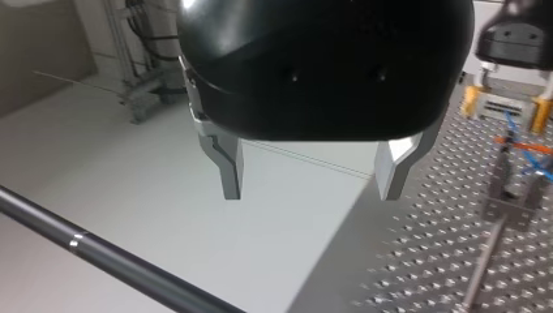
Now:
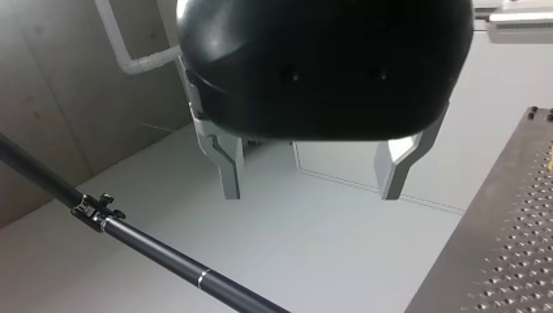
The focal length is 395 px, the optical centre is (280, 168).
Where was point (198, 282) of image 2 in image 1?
[71, 246]
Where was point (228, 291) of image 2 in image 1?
[106, 258]
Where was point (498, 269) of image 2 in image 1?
[401, 240]
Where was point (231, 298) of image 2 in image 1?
[109, 266]
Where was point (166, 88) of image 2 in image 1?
[67, 31]
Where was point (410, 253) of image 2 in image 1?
[317, 224]
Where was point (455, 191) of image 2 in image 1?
[365, 165]
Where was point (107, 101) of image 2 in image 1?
out of view
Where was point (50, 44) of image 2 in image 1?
out of view
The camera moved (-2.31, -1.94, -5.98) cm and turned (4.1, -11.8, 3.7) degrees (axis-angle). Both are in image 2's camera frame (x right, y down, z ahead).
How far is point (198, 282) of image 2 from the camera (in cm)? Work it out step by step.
In image 1: (71, 246)
Lens distortion: small
With the camera's turn undone = (71, 246) rotated by (-4.1, 11.8, -3.7) degrees = (169, 278)
Shift in x = 169 - 198 = -29 px
Pixels from centre = 169 - 280 = -111 px
Depth = (focal length * move right - pixels from centre * move ahead) / shift = (395 * (-2.31) - (-111) * (-5.98)) / (-29) = (-912.45 - 663.78) / (-29) = -1576.23 / (-29) = 54.4 cm
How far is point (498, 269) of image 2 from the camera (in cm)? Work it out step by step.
In image 1: (401, 240)
Lens distortion: small
With the camera's turn undone = (401, 240) rotated by (-4.1, 11.8, -3.7) degrees = (506, 266)
Shift in x = 506 - 498 = 8 px, too small to triangulate
Estimated depth ≈ 44.4 cm
